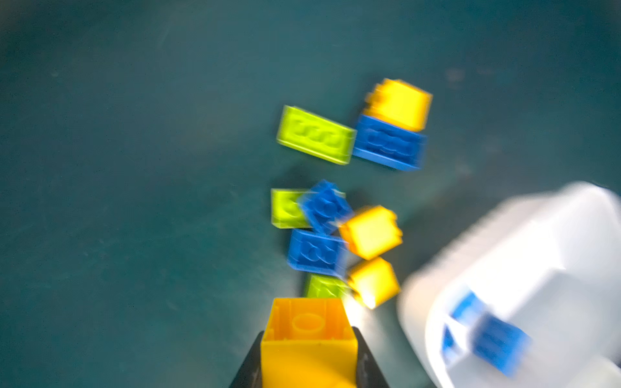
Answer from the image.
deeper object, the spot at (103, 57) vs the spot at (472, 230) ... the spot at (472, 230)
deeper object, the spot at (112, 135) vs the spot at (511, 22) ... the spot at (511, 22)
deeper object, the spot at (556, 214) vs the spot at (509, 275) ... the spot at (509, 275)
